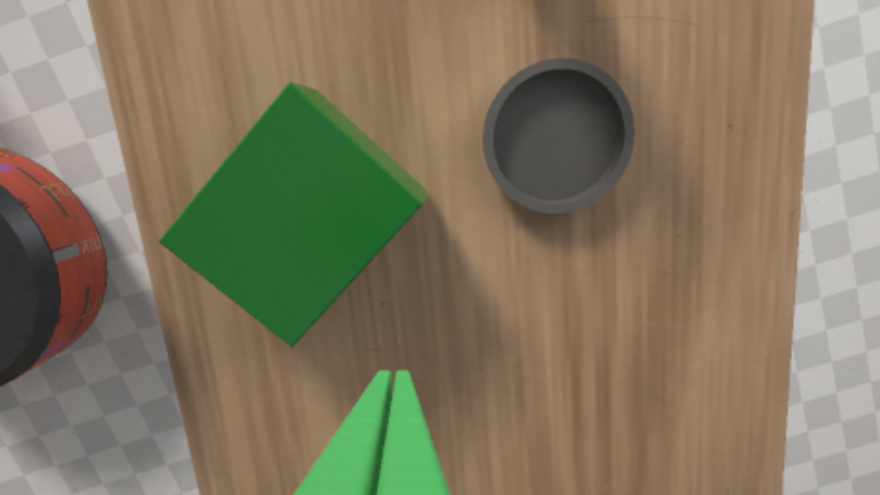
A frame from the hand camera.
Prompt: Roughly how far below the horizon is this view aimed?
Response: ~77 deg

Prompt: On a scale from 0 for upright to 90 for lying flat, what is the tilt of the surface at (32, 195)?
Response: ~0 deg

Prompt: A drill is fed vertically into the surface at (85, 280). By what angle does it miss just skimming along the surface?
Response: ~0 deg

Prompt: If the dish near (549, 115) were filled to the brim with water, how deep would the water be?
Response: ~0.7 cm

